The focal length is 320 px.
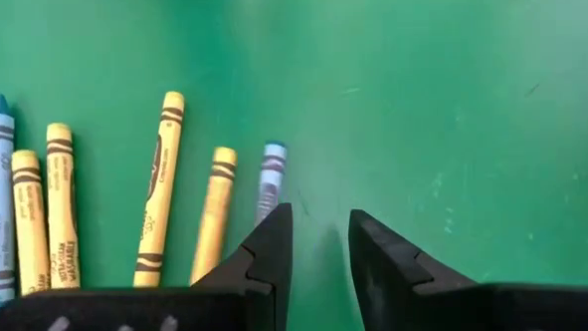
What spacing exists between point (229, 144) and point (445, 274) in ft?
0.322

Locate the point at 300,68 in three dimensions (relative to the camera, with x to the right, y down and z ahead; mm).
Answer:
(3, -46, 155)

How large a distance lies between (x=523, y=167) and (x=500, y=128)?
0.067ft

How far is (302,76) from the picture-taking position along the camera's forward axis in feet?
0.503

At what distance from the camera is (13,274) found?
11.1 centimetres

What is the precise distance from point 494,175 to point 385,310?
0.100 m

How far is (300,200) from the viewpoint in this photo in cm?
13.2

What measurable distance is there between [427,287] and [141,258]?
9.4 cm

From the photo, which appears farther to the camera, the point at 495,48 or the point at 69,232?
the point at 495,48

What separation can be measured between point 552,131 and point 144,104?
189 millimetres

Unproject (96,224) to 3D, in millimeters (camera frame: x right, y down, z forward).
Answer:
(-77, 23, 123)

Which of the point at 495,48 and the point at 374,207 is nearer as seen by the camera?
the point at 374,207

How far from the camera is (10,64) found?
0.149 metres

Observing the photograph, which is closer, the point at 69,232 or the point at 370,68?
the point at 69,232

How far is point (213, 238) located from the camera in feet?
0.386

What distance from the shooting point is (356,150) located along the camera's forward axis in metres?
0.142

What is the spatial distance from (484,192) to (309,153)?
0.077 m

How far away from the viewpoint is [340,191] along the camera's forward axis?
0.134 meters

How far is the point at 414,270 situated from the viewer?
68 mm

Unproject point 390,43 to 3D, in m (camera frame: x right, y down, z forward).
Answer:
(0.049, -0.062, 0.164)

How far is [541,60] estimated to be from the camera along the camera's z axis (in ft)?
0.550
